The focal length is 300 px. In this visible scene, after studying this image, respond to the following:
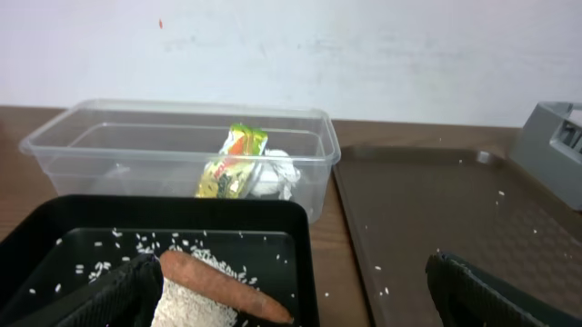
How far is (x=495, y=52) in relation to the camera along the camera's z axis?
554mm

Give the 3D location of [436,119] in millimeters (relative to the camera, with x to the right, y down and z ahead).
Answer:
(303, -95, 625)

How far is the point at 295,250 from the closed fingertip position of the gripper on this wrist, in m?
0.23

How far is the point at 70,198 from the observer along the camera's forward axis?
12.07 inches

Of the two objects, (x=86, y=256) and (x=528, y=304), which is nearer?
(x=528, y=304)

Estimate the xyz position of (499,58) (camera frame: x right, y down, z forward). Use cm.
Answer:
(39.5, -20.2, 56.0)

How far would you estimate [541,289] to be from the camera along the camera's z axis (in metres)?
0.29

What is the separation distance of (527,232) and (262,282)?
331 mm

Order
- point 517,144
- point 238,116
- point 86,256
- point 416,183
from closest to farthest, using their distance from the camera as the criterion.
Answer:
point 86,256, point 238,116, point 416,183, point 517,144

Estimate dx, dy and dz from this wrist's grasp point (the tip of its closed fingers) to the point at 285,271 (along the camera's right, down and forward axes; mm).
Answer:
(-6, 73, 199)

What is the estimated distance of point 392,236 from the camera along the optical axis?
13.48 inches

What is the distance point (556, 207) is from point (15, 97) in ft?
3.07

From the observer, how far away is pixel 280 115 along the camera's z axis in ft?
1.31

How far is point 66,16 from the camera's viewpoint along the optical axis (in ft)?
1.63

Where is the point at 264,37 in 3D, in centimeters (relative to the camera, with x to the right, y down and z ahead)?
(-5.2, -22.5, 52.5)

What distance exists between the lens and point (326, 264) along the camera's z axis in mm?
307

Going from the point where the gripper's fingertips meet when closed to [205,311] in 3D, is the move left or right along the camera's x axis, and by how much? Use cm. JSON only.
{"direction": "left", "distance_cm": 7.5}

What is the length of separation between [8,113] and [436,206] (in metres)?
0.76

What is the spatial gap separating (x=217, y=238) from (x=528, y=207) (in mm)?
417

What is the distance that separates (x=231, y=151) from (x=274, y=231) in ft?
0.37

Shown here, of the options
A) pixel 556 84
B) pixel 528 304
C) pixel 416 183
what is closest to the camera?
pixel 528 304

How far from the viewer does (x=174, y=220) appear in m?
0.33

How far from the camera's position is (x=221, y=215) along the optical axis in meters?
0.33

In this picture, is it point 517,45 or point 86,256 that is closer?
point 86,256

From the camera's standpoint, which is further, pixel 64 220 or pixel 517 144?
pixel 517 144

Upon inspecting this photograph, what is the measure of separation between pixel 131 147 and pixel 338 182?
0.975ft

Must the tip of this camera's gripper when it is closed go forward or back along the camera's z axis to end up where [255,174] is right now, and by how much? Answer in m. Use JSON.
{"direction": "forward", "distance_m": 0.206}
